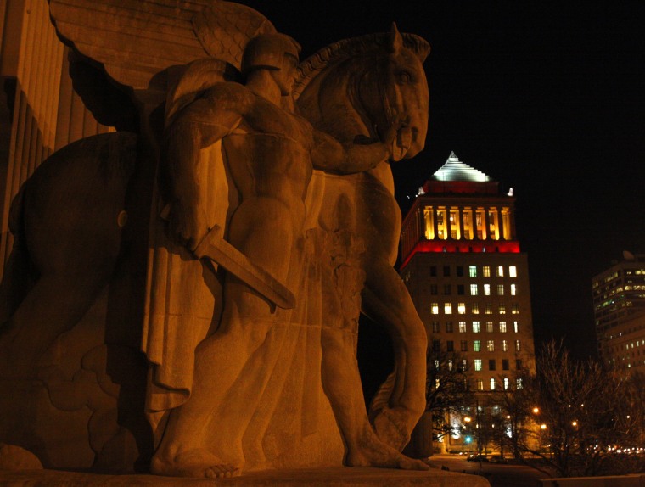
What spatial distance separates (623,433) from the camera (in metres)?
25.7

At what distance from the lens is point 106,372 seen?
15.4 feet

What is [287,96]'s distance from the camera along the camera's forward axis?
17.6ft

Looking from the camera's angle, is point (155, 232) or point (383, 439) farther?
point (383, 439)

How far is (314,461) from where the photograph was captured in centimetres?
480

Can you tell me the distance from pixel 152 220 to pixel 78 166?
97 cm

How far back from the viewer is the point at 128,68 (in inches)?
216

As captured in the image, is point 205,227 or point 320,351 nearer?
point 205,227

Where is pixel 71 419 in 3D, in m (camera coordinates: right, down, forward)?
(-1.64, 1.15, 4.61)

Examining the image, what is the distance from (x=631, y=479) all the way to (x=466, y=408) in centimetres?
5144

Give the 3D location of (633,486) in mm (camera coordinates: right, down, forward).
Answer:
(7839, 6128, 17766)

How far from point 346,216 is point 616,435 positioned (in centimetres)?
2493

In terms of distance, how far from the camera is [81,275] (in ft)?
15.9

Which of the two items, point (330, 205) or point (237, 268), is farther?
point (330, 205)

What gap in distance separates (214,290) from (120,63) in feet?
7.06

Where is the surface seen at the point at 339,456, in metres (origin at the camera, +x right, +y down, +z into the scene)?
(0.12, 1.50, 4.95)

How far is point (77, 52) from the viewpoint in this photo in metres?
5.55

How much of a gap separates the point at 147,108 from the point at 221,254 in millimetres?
1605

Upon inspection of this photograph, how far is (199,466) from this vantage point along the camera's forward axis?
13.0 feet

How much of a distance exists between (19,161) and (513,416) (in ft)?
87.8

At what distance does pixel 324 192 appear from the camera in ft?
18.0
